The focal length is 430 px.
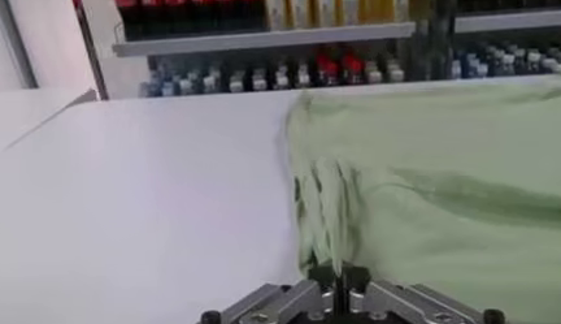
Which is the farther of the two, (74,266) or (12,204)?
(12,204)

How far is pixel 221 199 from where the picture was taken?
32.2 cm

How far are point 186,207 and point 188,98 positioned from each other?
0.25m

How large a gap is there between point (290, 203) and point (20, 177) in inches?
9.50

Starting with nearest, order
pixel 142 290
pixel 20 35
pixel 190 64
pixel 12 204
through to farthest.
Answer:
pixel 142 290 → pixel 12 204 → pixel 190 64 → pixel 20 35

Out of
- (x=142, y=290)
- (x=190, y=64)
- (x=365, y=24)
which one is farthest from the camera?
(x=190, y=64)

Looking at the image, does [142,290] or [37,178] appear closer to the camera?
[142,290]

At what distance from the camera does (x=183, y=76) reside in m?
1.43

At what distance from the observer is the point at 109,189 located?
0.35 meters

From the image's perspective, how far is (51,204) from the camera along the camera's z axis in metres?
0.34

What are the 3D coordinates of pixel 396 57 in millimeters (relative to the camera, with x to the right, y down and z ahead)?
(400, -355, 1435)

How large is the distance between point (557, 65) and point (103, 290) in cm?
144.2

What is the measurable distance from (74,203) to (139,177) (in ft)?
0.17

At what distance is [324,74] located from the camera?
133.2cm

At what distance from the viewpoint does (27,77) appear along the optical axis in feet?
6.48

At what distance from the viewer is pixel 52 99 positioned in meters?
0.58

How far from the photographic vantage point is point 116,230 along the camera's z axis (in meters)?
0.30

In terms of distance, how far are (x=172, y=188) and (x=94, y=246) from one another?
0.251 feet

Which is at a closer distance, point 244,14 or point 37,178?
point 37,178

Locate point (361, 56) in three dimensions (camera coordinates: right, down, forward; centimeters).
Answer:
(28.4, -36.4, 146.5)

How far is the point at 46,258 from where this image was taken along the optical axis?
280mm

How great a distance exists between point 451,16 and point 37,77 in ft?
6.03

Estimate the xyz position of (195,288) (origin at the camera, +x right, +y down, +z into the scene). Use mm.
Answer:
(-47, 71, 242)
